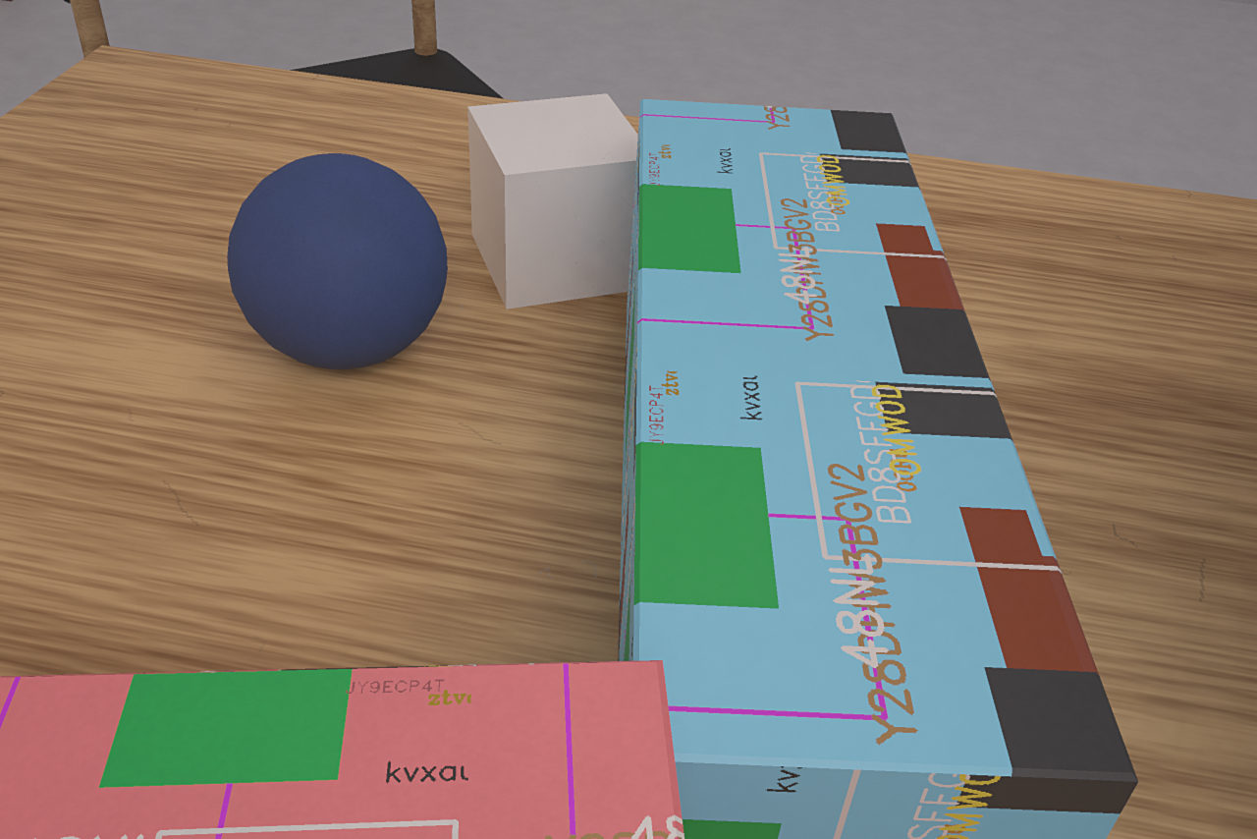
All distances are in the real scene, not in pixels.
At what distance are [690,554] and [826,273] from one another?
8.9cm

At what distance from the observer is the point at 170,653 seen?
0.809ft

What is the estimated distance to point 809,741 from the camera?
15.7cm

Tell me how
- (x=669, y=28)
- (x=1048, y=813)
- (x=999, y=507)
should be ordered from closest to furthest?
(x=1048, y=813), (x=999, y=507), (x=669, y=28)

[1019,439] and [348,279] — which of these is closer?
[348,279]

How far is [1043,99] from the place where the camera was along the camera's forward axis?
259.4 cm

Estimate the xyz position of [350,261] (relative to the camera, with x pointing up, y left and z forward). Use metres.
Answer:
(0.038, 0.068, 0.287)

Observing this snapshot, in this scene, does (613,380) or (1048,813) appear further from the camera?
(613,380)

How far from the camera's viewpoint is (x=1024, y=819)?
162 mm

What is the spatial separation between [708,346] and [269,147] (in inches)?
10.12

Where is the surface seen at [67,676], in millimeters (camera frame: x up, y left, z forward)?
(-25, 55, 115)

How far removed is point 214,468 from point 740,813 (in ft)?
0.590

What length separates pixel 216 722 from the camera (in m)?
0.112

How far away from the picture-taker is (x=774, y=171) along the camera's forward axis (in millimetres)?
282

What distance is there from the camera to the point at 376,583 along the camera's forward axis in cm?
26.5

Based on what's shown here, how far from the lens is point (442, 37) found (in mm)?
2678

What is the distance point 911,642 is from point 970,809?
0.079 ft

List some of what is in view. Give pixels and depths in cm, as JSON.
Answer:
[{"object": "box", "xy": [836, 506], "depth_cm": 19.2}, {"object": "ball", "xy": [337, 261], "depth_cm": 28.6}]
